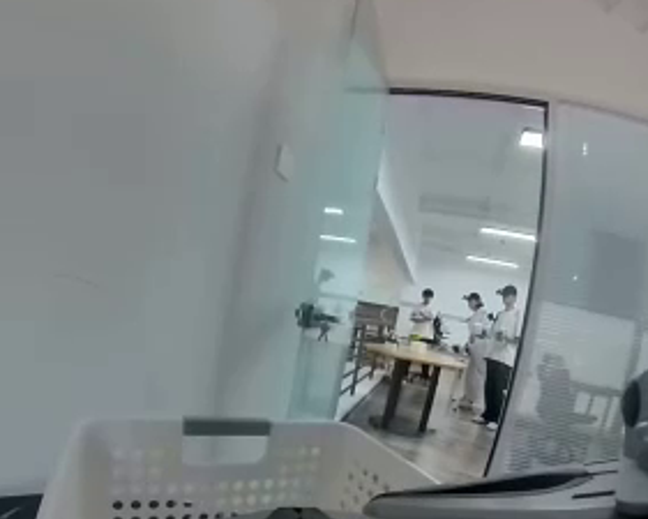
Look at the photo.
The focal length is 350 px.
Input: Need depth of pixel (x=335, y=68) from the camera.
Output: 1.36 metres
Input: Figure out the depth difference between pixel (x=483, y=250) and the closer pixel (x=289, y=349)
Output: 1.23 metres
Input: Tell me how far into the scene pixel (x=132, y=144) sits, measured from the camera.
Output: 0.55 metres
